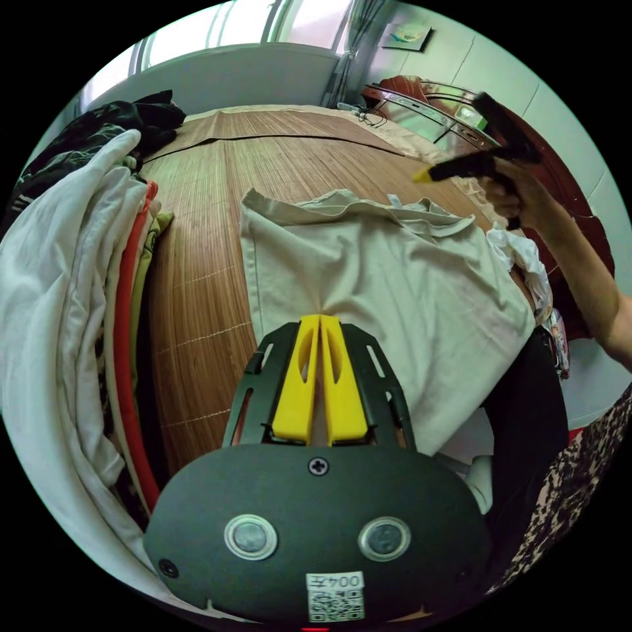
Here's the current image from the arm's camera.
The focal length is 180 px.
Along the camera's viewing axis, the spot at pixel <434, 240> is 31 centimeters out.
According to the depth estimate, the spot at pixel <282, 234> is 22 centimeters from the camera.
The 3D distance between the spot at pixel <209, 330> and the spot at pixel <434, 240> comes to 41 centimeters.
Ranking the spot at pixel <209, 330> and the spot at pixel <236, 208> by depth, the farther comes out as the spot at pixel <236, 208>.
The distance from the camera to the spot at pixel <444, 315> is 24 centimeters.
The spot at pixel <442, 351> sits 21 centimeters from the camera.
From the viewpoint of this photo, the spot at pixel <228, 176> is 28 centimeters away.
